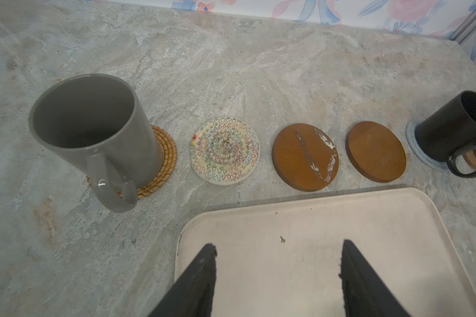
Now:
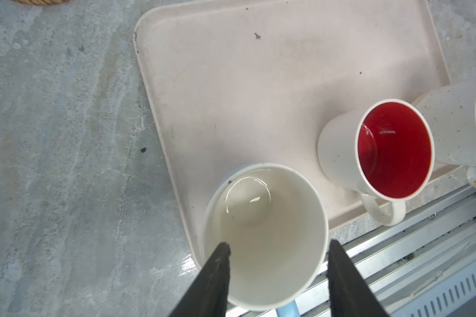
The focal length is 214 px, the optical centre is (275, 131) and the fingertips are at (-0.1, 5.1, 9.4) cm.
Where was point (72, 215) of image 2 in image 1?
out of view
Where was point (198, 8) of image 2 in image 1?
[236, 213]
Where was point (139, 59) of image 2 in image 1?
[177, 261]
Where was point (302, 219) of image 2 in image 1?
out of view
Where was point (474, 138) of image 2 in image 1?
out of view
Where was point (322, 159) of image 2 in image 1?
out of view
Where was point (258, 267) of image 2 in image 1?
out of view
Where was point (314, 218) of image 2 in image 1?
out of view
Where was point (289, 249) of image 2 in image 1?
out of view
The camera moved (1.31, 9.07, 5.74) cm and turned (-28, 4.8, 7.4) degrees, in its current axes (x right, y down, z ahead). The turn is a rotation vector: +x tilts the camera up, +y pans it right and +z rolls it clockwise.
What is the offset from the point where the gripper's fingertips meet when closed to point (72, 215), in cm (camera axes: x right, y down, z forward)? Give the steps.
In image 1: out of view, so can't triangulate
Depth ≈ 20.0 cm
Right of the camera ≈ -19.0 cm
Down from the camera ≈ 7.3 cm
From the fingertips = (right, down, depth) - fingertips = (-19.0, 7.3, 20.0) - (-0.1, 5.1, 9.4) = (-18.9, 2.2, 10.6) cm
Would the fingertips close on that exact spot? no
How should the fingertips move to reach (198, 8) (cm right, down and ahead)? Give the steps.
In image 1: (236, 213)
Lens distortion: small, but non-square pixels can throw off triangulation
Depth ≈ 23.5 cm
Right of the camera ≈ -8.5 cm
Down from the camera ≈ -12.6 cm
From the fingertips = (right, down, depth) - fingertips = (-8.5, -12.6, 23.5) - (-0.1, 5.1, 9.4) = (-8.4, -17.7, 14.1) cm
Would the fingertips close on that exact spot? no
